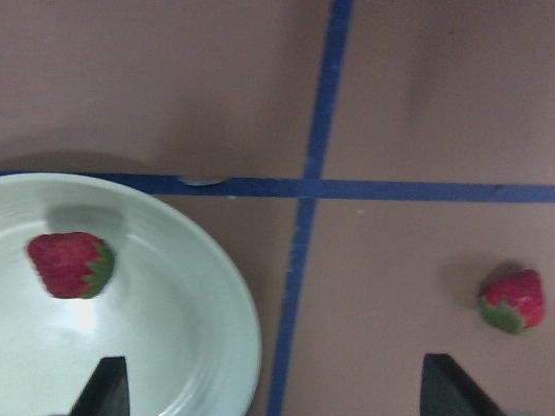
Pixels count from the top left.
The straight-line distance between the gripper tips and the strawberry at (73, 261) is 105 mm.
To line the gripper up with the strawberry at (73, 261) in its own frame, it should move 85 mm left and 21 mm up.
